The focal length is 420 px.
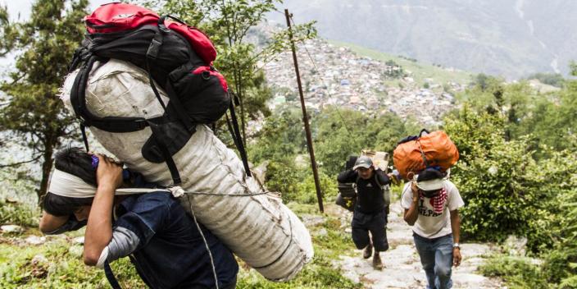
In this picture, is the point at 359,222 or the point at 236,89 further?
the point at 236,89

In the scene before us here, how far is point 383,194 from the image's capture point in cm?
678

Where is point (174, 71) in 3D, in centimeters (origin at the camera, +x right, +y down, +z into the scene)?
(-54, -34, 199)

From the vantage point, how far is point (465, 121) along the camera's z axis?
18.0m

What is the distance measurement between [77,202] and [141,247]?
15.0 inches

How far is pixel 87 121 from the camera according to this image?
6.49ft

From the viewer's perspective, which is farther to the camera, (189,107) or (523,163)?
(523,163)

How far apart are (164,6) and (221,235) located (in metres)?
5.92

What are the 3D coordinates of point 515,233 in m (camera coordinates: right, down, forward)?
(4.81, 1.88, 8.88)

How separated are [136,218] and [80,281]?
3.05 meters

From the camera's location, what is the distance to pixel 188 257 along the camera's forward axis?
7.40 feet

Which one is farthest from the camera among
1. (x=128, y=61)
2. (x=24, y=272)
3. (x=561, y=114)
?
(x=561, y=114)

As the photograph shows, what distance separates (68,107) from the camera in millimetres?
2059

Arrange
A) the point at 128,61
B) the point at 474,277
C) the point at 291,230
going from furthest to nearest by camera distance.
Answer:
the point at 474,277
the point at 291,230
the point at 128,61

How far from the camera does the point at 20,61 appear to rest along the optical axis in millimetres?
12000

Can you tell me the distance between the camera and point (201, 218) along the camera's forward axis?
229 centimetres

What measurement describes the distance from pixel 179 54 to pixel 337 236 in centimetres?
959

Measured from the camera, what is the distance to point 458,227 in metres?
4.56

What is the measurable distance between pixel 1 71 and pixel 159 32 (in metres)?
13.0

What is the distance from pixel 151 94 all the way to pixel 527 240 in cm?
898

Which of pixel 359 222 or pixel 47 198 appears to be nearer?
pixel 47 198

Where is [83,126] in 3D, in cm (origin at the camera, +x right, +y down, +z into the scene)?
(-102, -9, 209)

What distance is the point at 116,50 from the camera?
1.95 metres
